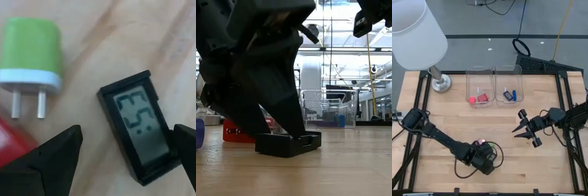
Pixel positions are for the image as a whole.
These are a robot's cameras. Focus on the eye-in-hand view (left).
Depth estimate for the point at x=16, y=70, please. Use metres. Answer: approx. 0.08 m
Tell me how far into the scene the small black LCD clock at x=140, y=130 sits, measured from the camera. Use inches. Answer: approx. 4 in
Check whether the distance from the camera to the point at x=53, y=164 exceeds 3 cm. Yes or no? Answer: yes
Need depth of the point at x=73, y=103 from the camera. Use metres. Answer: approx. 0.11 m
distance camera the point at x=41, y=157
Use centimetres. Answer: approx. 7 cm
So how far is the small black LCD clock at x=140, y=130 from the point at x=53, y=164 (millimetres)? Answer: approx. 54 mm
